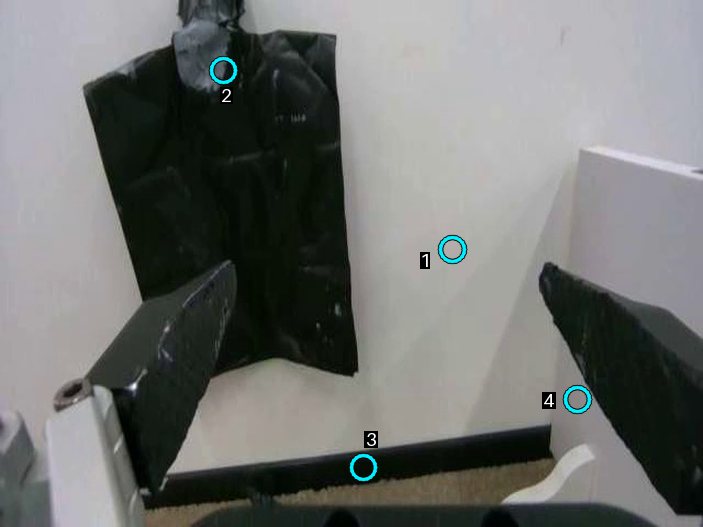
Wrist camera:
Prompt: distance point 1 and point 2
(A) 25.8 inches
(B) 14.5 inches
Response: B

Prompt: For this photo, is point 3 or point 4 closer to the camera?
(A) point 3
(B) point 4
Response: B

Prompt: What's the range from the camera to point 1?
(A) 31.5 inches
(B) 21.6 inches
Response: B

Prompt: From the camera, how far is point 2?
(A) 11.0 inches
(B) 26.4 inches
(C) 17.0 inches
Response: C

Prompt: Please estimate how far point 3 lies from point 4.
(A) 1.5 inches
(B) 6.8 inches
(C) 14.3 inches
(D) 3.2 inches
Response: C

